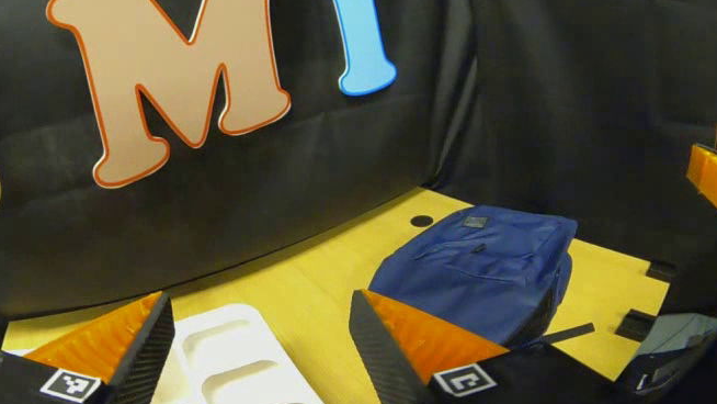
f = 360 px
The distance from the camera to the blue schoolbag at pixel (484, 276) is 56.4 centimetres.
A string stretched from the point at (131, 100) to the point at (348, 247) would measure 57.1 centimetres.
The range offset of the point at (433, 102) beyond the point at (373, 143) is 11.7 centimetres.
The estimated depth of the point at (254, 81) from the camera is 50.3 centimetres.
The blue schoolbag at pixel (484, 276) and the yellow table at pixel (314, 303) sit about 30.7 centimetres from each other.
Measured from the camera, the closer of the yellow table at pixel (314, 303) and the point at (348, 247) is the yellow table at pixel (314, 303).
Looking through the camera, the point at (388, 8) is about 65.6 centimetres away.
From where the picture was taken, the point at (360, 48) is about 63.0 centimetres away.
